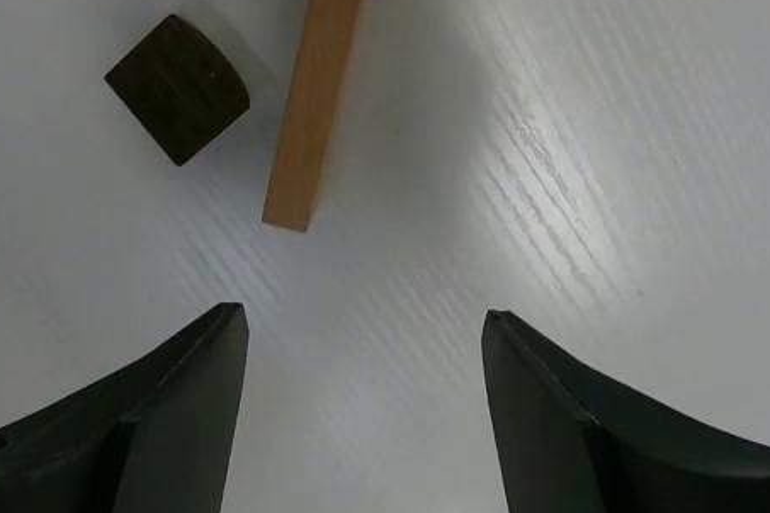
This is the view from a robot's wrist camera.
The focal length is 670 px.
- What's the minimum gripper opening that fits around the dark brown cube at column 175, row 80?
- 32 millimetres
